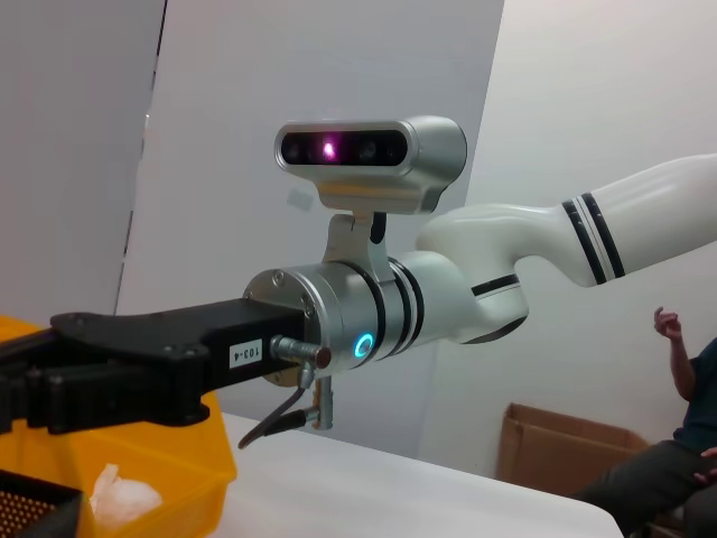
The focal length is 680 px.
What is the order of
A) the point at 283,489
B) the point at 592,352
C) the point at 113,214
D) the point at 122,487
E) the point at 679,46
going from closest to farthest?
the point at 122,487, the point at 283,489, the point at 113,214, the point at 679,46, the point at 592,352

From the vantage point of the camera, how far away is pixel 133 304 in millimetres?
865

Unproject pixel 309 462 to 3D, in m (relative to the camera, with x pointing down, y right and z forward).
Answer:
(0.192, -0.042, 0.692)

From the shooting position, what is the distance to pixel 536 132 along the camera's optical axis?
8.128 feet

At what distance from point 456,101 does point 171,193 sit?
0.37 metres

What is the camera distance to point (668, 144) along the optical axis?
8.046ft

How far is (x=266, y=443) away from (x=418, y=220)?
329mm

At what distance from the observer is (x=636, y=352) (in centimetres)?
285.4

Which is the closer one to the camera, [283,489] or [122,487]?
[122,487]

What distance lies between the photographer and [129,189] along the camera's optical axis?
84.3 centimetres

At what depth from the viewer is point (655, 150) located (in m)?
2.46

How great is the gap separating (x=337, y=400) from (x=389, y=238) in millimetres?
218

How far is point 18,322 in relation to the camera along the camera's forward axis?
20.62 inches

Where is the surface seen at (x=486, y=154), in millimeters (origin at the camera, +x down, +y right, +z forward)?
(-434, 496, 2500)

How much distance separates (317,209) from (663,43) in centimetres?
207.6

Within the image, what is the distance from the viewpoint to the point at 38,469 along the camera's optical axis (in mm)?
354

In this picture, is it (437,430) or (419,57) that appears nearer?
(419,57)

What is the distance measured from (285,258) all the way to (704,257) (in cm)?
246.8

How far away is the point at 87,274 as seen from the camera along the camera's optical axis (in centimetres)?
78.4

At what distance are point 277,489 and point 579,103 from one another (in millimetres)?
2199

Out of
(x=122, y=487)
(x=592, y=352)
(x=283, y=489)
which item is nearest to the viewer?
(x=122, y=487)

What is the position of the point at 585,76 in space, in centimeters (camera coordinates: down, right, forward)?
(-69.7, 83.2, 244.6)

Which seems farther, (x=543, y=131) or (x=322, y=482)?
(x=543, y=131)
